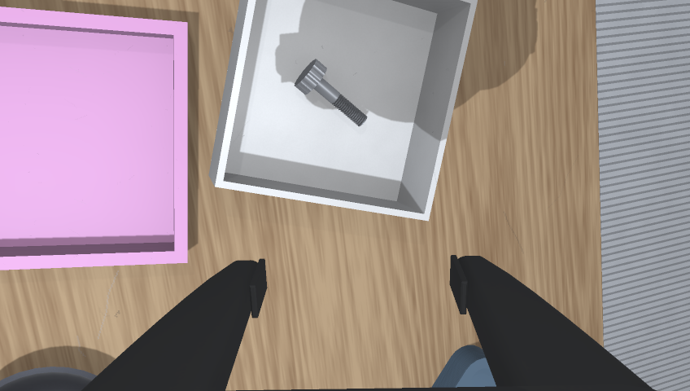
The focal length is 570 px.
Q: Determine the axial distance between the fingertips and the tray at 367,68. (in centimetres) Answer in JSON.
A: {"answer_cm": 20.4}
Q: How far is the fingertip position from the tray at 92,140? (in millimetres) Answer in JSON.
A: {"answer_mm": 205}
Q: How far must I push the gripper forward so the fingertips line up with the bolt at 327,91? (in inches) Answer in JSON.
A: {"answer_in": 7.1}
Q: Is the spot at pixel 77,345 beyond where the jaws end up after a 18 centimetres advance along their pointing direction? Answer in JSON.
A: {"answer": false}
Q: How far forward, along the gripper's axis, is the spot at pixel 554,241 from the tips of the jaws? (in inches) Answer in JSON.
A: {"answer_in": 9.2}
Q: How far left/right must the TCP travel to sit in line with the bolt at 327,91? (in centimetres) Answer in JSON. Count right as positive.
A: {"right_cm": -1.5}
